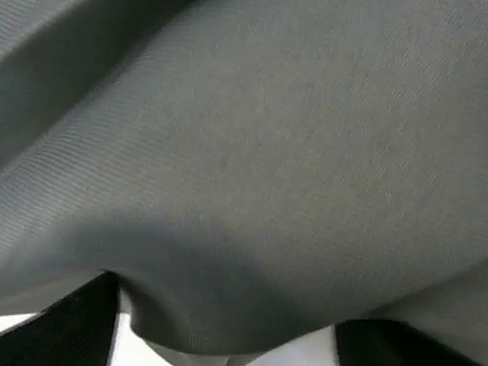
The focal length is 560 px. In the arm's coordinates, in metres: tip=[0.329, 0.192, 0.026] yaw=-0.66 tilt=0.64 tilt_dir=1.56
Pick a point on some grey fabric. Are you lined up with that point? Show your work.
Grey fabric: pixel (406, 100)
Spot straight below the gripper: (223, 286)
Gap right in the image: about 0.045 m
Gap up in the image: about 0.056 m
Image right, in the arm's axes = (cos(yaw), sin(yaw)) = (cos(-0.66), sin(-0.66)) = (0.790, -0.613)
Image up, in the arm's axes = (-sin(yaw), cos(yaw)) = (0.613, 0.790)
Move = gap right * image right + gap up * image up = 0.045 * (0.790, -0.613) + 0.056 * (0.613, 0.790) = (0.070, 0.017) m
Goal = tip + move = (0.329, 0.192) + (0.070, 0.017) = (0.399, 0.209) m
Distance to move = sqrt(0.070^2 + 0.017^2) = 0.072 m
Lined up (within 0.02 m)? 0.072 >= 0.02, so no
